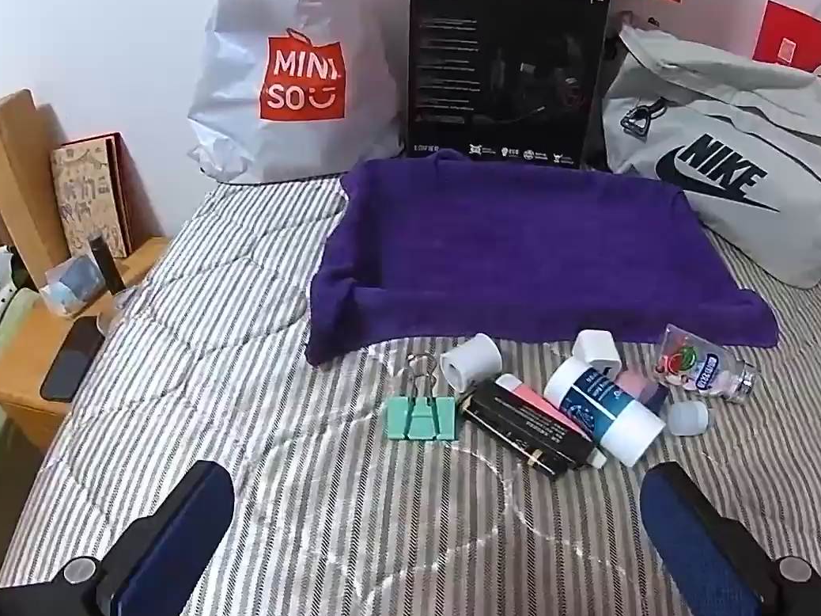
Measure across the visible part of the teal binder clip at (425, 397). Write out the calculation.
Physical size: about 3.7 cm
Edge pixels: (393, 396), (454, 398)
Size in pixels = sqrt((454 - 393)^2 + (398 - 396)^2) = 61 px
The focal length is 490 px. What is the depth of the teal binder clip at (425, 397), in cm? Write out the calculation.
Depth = focal length * physical size / size in pixels = 490 * 3.7 / 61 = 29.7 cm
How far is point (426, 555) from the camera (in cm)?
23.8
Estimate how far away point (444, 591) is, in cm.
22.4
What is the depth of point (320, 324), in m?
0.307
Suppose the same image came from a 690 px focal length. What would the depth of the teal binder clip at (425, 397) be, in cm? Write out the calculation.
Depth = focal length * physical size / size in pixels = 690 * 3.7 / 61 = 41.9 cm
